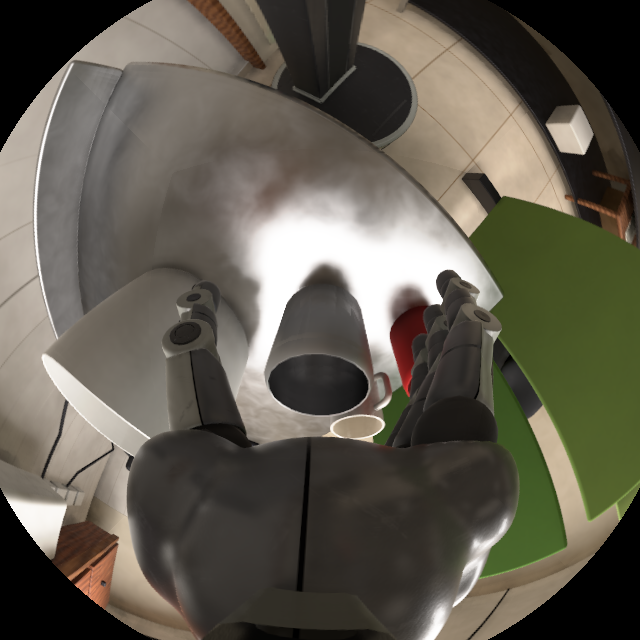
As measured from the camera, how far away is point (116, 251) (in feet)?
0.857

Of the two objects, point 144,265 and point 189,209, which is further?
point 144,265

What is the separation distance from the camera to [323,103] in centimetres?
54.1

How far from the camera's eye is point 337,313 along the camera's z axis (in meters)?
0.236

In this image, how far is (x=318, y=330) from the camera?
20.7cm

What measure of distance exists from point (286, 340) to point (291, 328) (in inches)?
0.69

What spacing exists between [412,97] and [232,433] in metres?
1.095

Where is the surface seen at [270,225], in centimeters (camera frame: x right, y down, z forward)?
(-6.2, -11.8, 24.9)

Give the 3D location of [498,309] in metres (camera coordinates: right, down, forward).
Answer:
(0.628, -0.037, 0.586)

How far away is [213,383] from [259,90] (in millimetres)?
304

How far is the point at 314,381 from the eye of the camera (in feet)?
0.984

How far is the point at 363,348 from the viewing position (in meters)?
0.215

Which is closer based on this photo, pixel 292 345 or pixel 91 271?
pixel 292 345

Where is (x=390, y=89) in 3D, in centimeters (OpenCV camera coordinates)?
(27.8, -90.8, 47.5)

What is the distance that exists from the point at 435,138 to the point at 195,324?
4.370 ft

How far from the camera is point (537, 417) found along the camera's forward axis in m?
2.055

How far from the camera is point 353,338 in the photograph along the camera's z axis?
213mm

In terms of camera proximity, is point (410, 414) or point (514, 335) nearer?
point (410, 414)

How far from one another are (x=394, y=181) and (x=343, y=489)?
0.277 meters

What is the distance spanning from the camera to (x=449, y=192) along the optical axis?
908mm

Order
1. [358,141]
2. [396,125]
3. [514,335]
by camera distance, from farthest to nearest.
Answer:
[396,125] → [514,335] → [358,141]

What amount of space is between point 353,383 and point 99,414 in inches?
17.83

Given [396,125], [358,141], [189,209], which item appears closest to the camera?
[358,141]
